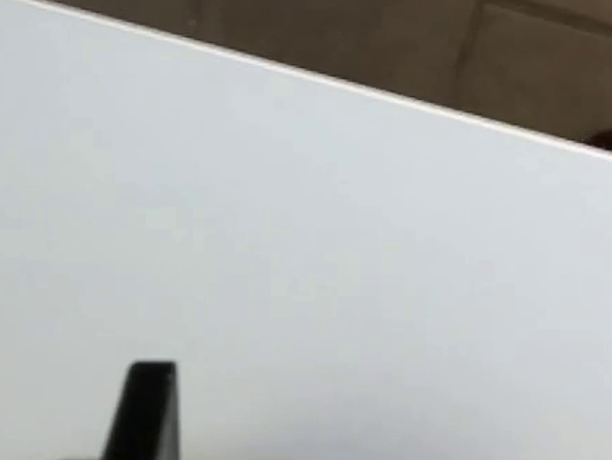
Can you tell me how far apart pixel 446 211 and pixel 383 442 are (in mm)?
123

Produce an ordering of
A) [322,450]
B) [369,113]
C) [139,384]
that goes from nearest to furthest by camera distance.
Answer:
[139,384], [369,113], [322,450]

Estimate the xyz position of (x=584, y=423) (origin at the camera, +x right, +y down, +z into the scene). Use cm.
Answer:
(13.7, 9.5, 50.3)

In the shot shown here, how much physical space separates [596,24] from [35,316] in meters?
0.899

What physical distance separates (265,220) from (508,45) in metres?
0.809

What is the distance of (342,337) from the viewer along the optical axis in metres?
0.500

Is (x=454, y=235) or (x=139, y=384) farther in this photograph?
(x=454, y=235)

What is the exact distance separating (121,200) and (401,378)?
0.163m

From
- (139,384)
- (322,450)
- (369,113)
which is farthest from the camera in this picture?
(322,450)

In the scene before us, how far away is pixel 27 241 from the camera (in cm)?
49.7

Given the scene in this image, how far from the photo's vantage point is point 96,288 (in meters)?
0.501

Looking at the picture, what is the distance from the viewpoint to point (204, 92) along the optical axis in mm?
475

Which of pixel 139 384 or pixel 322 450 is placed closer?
pixel 139 384

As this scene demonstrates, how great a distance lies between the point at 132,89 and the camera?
0.477 m

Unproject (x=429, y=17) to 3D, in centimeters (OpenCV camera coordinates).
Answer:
(14.3, -24.7, 121.7)

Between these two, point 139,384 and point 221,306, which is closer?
point 139,384

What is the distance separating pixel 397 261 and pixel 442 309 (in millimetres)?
32

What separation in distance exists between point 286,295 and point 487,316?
97 millimetres

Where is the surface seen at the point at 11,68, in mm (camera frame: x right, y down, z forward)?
(-138, -75, 477)

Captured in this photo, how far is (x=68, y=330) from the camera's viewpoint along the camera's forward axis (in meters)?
0.507

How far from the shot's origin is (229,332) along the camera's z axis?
503mm

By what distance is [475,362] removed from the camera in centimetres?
49.9

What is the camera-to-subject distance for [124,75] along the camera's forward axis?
0.475 metres
